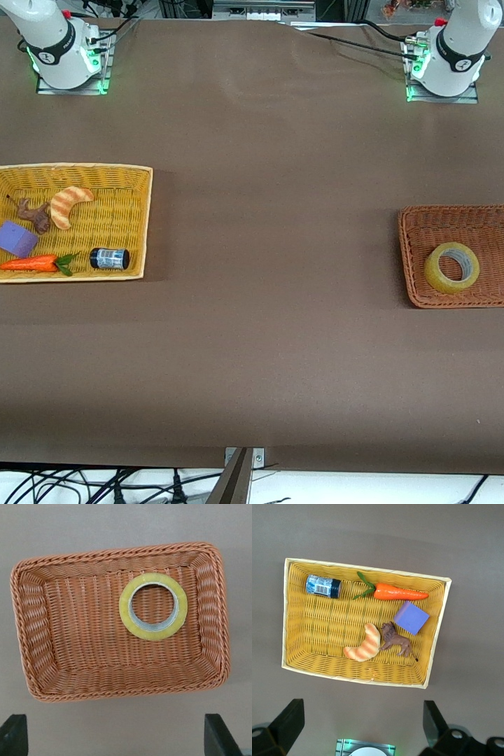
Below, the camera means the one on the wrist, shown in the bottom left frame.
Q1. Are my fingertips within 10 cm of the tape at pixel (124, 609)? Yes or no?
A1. No

